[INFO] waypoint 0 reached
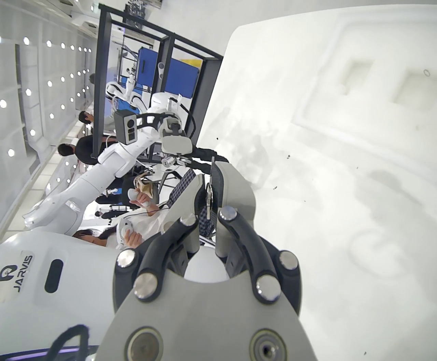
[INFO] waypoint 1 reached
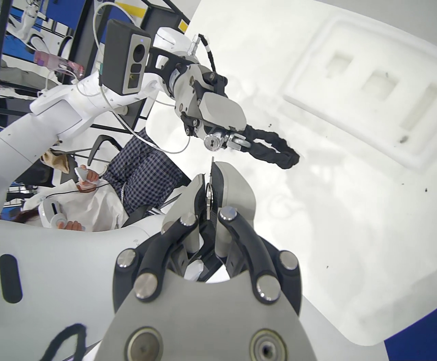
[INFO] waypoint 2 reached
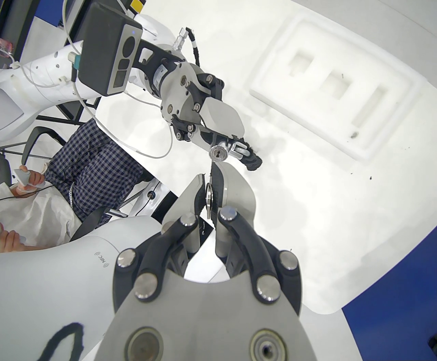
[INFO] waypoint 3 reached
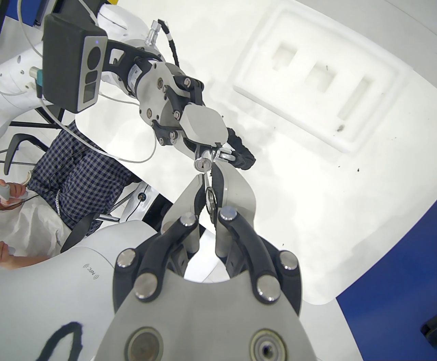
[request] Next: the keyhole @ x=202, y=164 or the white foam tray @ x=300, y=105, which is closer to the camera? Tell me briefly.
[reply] The nearer one is the keyhole.
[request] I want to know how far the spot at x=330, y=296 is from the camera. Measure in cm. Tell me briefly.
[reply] The spot at x=330, y=296 sits about 43 cm away.
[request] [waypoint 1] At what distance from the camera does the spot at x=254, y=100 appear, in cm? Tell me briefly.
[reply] Its depth is about 46 cm.
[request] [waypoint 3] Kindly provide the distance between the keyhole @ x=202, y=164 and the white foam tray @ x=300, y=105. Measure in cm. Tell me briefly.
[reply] 31 cm or so.
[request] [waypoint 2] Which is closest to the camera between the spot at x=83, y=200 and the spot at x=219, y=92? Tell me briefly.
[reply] The spot at x=219, y=92.
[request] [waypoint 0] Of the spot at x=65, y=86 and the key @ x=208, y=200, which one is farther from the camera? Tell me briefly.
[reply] The more distant is the spot at x=65, y=86.
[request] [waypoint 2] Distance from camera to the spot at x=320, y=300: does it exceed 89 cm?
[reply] Nope
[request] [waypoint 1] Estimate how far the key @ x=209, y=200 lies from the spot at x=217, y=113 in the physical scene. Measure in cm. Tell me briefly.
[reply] About 10 cm apart.
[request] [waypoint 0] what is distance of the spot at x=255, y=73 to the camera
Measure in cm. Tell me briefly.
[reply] 48 cm from the camera.
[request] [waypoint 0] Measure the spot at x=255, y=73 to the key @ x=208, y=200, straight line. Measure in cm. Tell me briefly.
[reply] The distance is about 51 cm.
